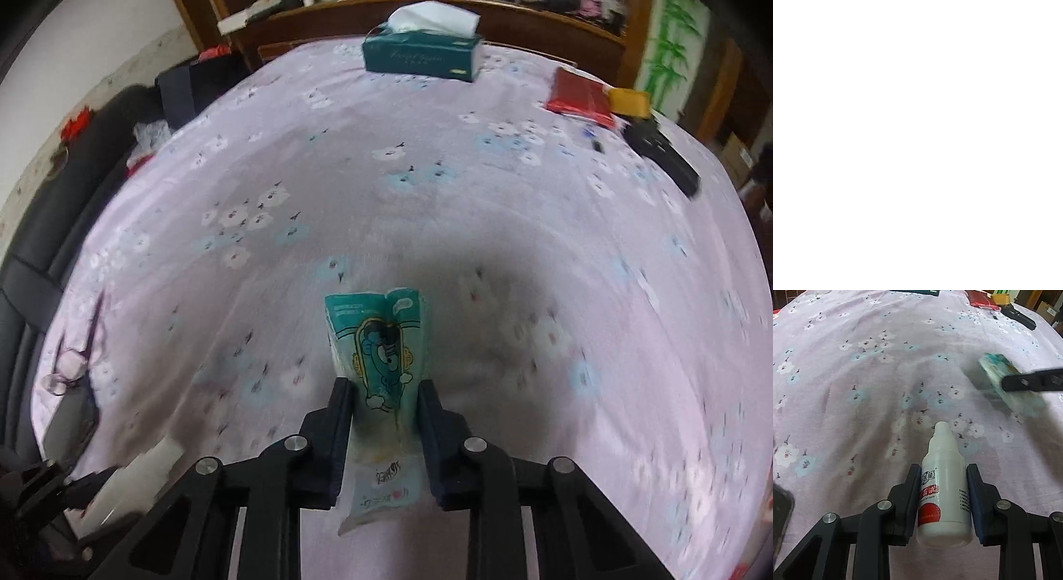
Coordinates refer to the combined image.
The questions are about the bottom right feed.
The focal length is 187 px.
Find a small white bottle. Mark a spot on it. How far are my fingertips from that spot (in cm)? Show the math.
Where the fingertips would meet: at (944, 469), depth ~ 13.1 cm
Small white bottle: at (943, 492), depth ~ 9.2 cm
Forward = object depth - fingertip depth = 9.2 - 13.1 = -3.9 cm
Right of the fingertips ~ 0.0 cm
Down from the fingertips ~ 0.2 cm
Straight-line distance = sqrt(forward**2 + right**2 + down**2) = sqrt((-3.9)**2 + 0.0**2 + 0.2**2) = 3.9 cm
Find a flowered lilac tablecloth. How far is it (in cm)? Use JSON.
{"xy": [872, 371], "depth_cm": 21.9}
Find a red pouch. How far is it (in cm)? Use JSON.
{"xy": [980, 297], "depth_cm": 46.7}
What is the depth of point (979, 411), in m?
0.23
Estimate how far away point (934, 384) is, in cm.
23.1
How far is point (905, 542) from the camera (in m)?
0.07
